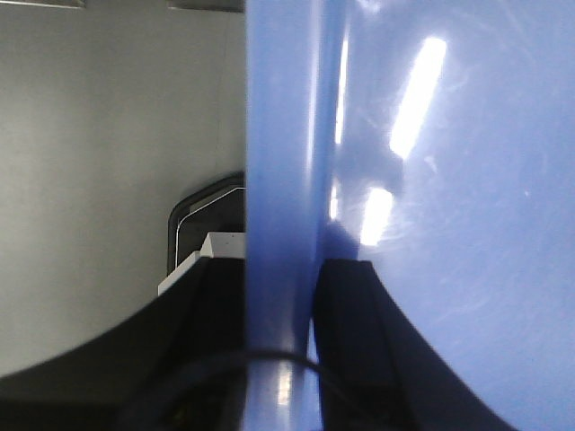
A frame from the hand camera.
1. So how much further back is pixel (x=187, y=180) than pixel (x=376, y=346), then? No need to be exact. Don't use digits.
ninety-five centimetres
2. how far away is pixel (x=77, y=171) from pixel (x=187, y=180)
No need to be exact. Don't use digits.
twenty-three centimetres
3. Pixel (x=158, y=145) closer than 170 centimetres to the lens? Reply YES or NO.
YES
